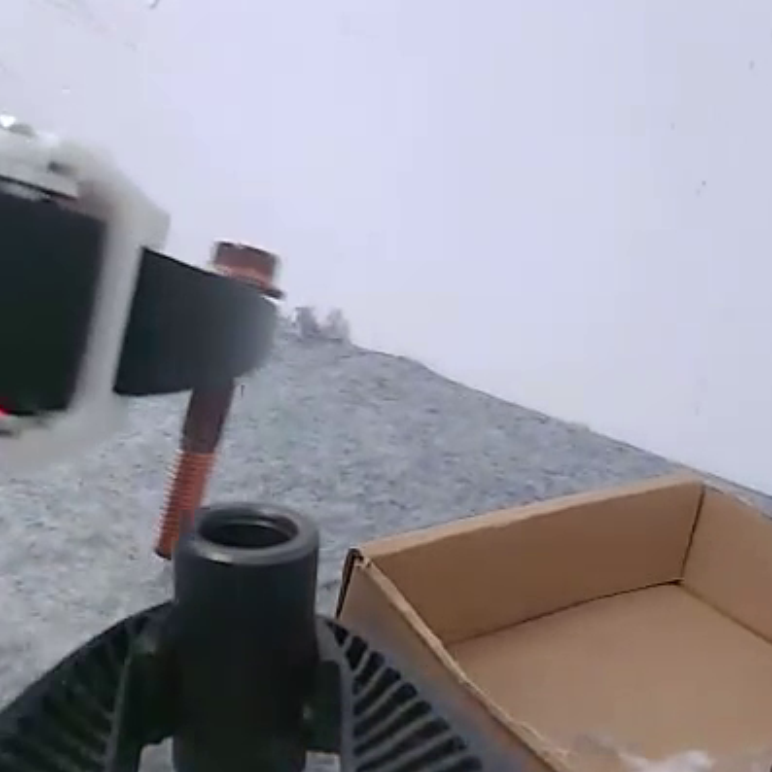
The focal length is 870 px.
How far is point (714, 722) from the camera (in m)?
0.26
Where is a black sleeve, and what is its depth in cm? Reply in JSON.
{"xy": [244, 566], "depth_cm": 10.8}
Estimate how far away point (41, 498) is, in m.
0.33
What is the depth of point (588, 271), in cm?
48.2
